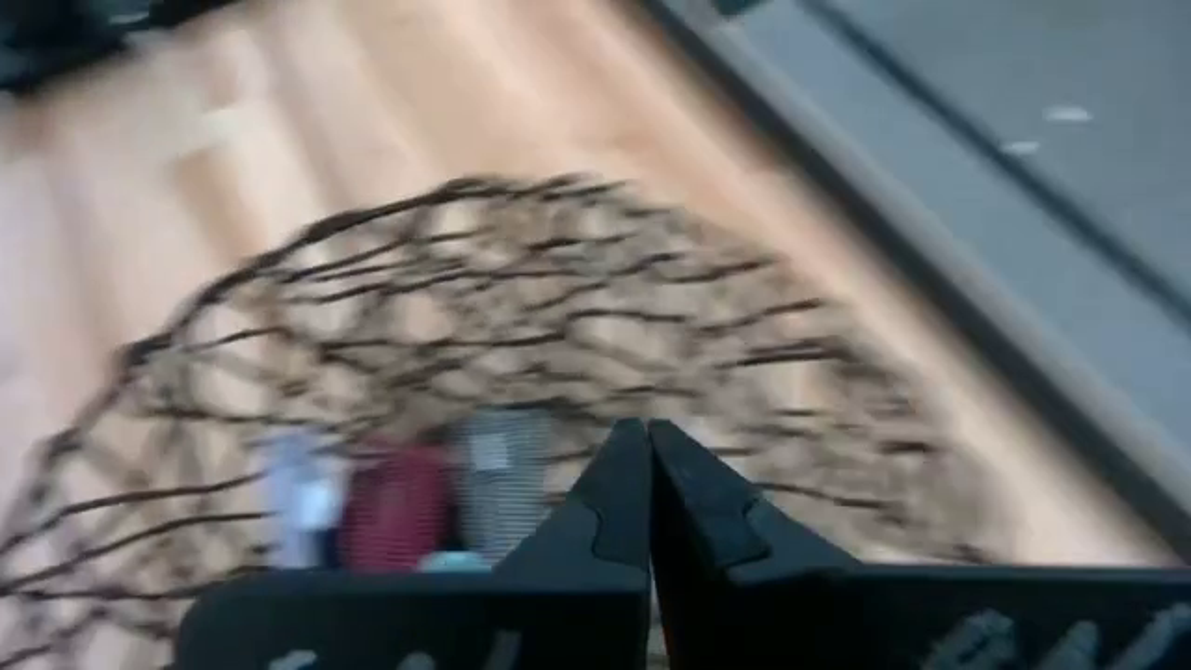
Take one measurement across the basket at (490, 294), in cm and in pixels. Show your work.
True span ≈ 44.0 cm
Edge pixels: (39, 458), (871, 350)
Span in the image = √((871 - 39)² + (458 - 350)²) = 839 px
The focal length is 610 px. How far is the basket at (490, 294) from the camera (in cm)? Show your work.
Depth = focal length × true span / span in the image = 610 × 44.0 / 839 = 32.0 cm
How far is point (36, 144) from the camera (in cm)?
41.5
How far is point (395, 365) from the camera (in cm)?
32.8
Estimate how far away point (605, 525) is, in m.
0.067
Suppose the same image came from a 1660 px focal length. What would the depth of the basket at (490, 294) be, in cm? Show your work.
Depth = focal length × true span / span in the image = 1660 × 44.0 / 839 = 87.1 cm
